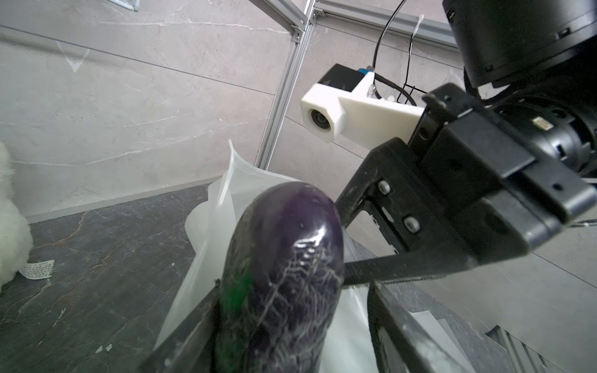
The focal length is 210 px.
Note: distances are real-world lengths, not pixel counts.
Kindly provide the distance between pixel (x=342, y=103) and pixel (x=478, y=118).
7.6 cm
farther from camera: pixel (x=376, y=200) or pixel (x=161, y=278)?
pixel (x=161, y=278)
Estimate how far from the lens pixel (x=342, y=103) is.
14.1 cm
